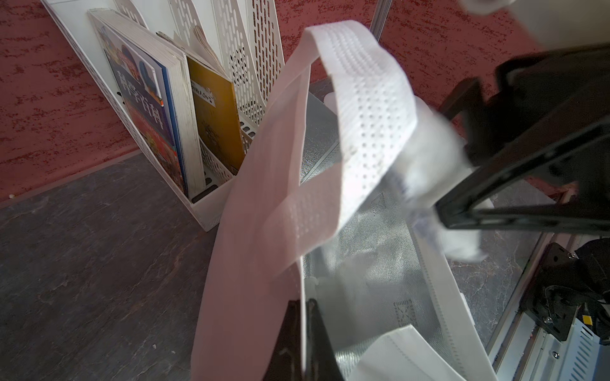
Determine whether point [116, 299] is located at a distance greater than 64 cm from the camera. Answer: no
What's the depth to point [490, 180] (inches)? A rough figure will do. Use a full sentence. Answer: The camera is separated from point [490, 180] by 4 in.
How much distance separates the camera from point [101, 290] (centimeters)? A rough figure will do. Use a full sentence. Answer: The range from the camera to point [101, 290] is 34 cm.
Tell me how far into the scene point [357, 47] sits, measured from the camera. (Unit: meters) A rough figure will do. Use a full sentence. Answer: Along the camera's viewing axis, point [357, 47] is 0.09 m out.
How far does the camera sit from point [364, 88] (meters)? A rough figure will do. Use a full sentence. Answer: The camera is separated from point [364, 88] by 0.08 m.
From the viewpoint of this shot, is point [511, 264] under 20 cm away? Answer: no
